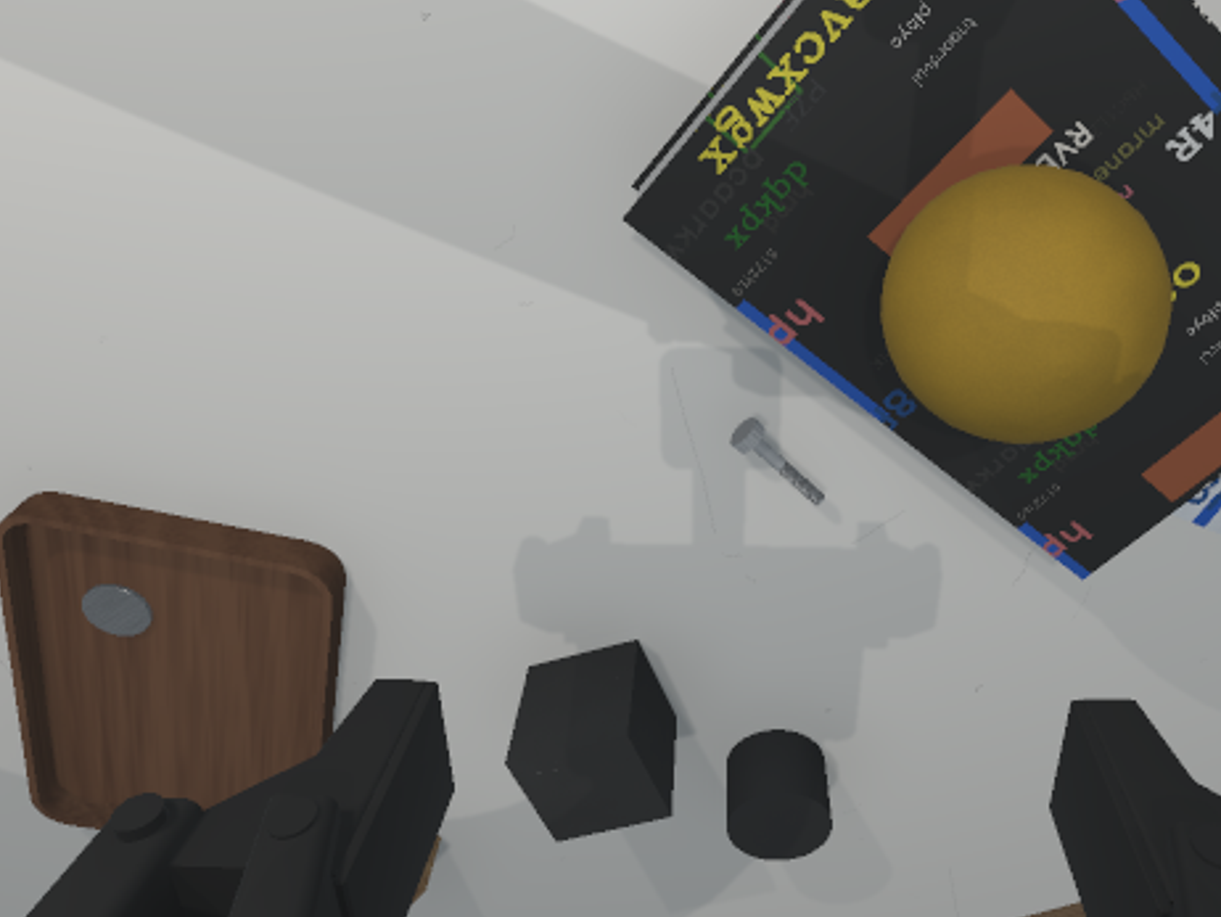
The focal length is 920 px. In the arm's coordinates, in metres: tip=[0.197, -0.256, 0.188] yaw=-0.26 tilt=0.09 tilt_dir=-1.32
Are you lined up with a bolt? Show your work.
Bolt: at (757, 442)
Where the gripper would land: (734, 264)
Gap right in the image ≈ 0.008 m
Gap up in the image ≈ -0.070 m
Image right, in the arm's axes = (cos(yaw), sin(yaw)) = (cos(-0.26), sin(-0.26)) = (0.966, -0.257)
Image up, in the arm's axes = (-sin(yaw), cos(yaw)) = (0.257, 0.966)
Move = gap right × image right + gap up × image up = 0.008 × (0.966, -0.257) + (-0.070) × (0.257, 0.966) = (-0.010, -0.070) m
New position = tip + move = (0.197, -0.256) + (-0.010, -0.070) = (0.187, -0.326) m
Length of the move = √((-0.010)² + (-0.070)²) = 0.071 m
Lined up (within 0.02 m)? 0.071 ≥ 0.02, so no
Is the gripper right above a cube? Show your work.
Cube: at (595, 741)
Where the gripper would land: (734, 264)
Gap right in the image ≈ -0.048 m
Gap up in the image ≈ -0.172 m
Image right, in the arm's axes = (cos(yaw), sin(yaw)) = (cos(-0.26), sin(-0.26)) = (0.966, -0.257)
Image up, in the arm's axes = (-sin(yaw), cos(yaw)) = (0.257, 0.966)
Move = gap right × image right + gap up × image up = -0.048 × (0.966, -0.257) + (-0.172) × (0.257, 0.966) = (-0.091, -0.154) m
New position = tip + move = (0.197, -0.256) + (-0.091, -0.154) = (0.106, -0.410) m
Length of the move = √((-0.091)² + (-0.154)²) = 0.179 m
Lined up (within 0.02 m)? 0.179 ≥ 0.02, so no
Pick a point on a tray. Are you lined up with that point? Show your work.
Tray: at (175, 677)
Where the gripper would land: (734, 264)
Gap right in the image ≈ -0.220 m
Gap up in the image ≈ -0.185 m
Image right, in the arm's axes = (cos(yaw), sin(yaw)) = (cos(-0.26), sin(-0.26)) = (0.966, -0.257)
Image up, in the arm's axes = (-sin(yaw), cos(yaw)) = (0.257, 0.966)
Move = gap right × image right + gap up × image up = -0.220 × (0.966, -0.257) + (-0.185) × (0.257, 0.966) = (-0.260, -0.122) m
New position = tip + move = (0.197, -0.256) + (-0.260, -0.122) = (-0.063, -0.378) m
Length of the move = √((-0.260)² + (-0.122)²) = 0.287 m
Lined up (within 0.02 m)? 0.287 ≥ 0.02, so no
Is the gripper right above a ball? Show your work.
Ball: at (1026, 302)
Where the gripper would land: (734, 264)
Gap right in the image ≈ 0.060 m
Gap up in the image ≈ 0.016 m (as if seen from straight overhead; perspective puts the point's pixel below the landing spot)
Image right, in the arm's axes = (cos(yaw), sin(yaw)) = (cos(-0.26), sin(-0.26)) = (0.966, -0.257)
Image up, in the arm's axes = (-sin(yaw), cos(yaw)) = (0.257, 0.966)
Move = gap right × image right + gap up × image up = 0.060 × (0.966, -0.257) + 0.016 × (0.257, 0.966) = (0.062, 0.000) m
New position = tip + move = (0.197, -0.256) + (0.062, 0.000) = (0.259, -0.256) m
Length of the move = √(0.062² + 0.000²) = 0.062 m
Lined up (within 0.02 m)? 0.062 ≥ 0.02, so no
